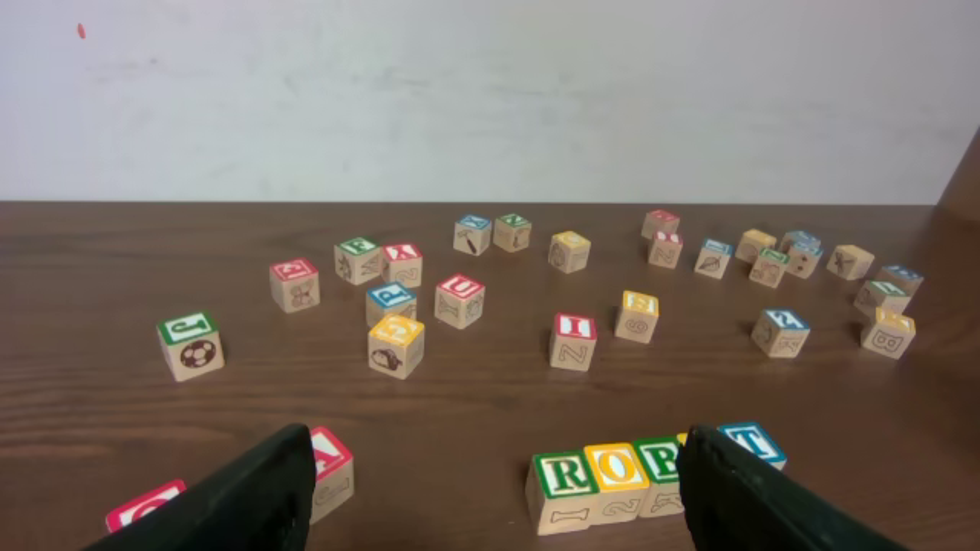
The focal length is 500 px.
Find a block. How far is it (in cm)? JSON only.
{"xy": [189, 335], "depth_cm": 31.8}
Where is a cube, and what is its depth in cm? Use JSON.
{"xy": [781, 331], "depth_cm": 41.2}
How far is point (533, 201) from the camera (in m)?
0.67
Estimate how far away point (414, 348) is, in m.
0.35
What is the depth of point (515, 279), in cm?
48.9
